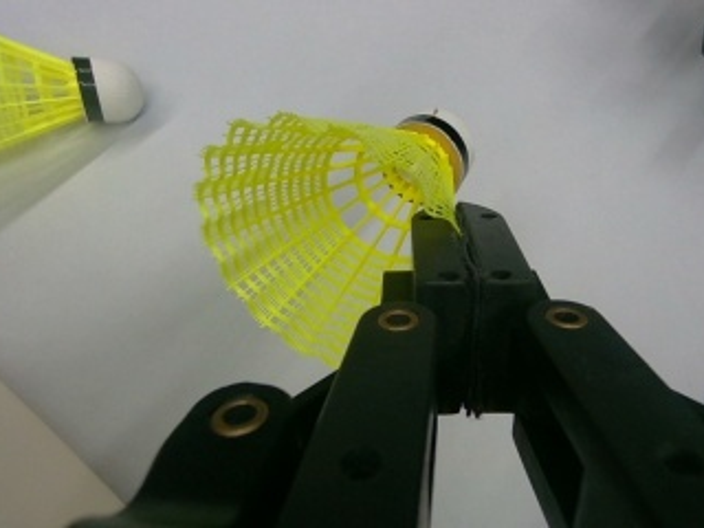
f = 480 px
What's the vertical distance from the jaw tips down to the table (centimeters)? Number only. 11.0
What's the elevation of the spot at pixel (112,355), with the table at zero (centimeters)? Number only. 0.0
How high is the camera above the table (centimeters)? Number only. 20.9
